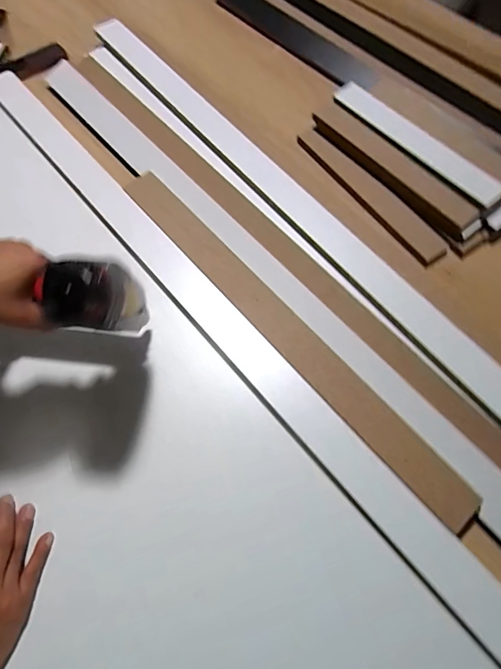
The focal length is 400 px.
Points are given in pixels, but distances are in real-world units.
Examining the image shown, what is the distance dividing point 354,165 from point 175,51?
0.491m

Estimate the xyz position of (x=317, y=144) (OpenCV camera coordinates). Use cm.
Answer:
(10.8, -30.7, 65.2)

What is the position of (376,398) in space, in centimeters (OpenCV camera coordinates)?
(14.1, 7.2, 45.3)

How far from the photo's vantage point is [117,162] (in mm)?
624

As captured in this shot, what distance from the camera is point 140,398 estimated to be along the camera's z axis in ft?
1.569

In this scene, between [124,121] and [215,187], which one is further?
[124,121]

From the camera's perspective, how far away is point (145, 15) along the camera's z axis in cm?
86.7

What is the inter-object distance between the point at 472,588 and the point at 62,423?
45.7 cm

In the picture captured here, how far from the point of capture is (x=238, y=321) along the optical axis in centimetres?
50.5

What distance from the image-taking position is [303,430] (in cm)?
45.9

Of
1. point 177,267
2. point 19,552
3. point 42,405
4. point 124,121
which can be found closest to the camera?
point 19,552

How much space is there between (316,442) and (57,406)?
304mm

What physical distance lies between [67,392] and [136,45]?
0.657 m

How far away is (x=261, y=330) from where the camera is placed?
499mm

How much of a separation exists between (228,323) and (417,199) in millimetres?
341

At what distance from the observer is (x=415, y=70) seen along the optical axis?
750mm

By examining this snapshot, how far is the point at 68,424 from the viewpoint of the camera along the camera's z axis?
463 mm

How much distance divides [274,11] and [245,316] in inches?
27.17

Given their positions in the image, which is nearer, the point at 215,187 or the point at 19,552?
the point at 19,552

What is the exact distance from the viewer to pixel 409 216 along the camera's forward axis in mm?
590

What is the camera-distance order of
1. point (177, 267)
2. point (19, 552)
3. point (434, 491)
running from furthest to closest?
point (177, 267) > point (434, 491) > point (19, 552)

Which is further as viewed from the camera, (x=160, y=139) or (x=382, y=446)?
(x=160, y=139)

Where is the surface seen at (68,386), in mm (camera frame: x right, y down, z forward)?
(-217, 62, 481)
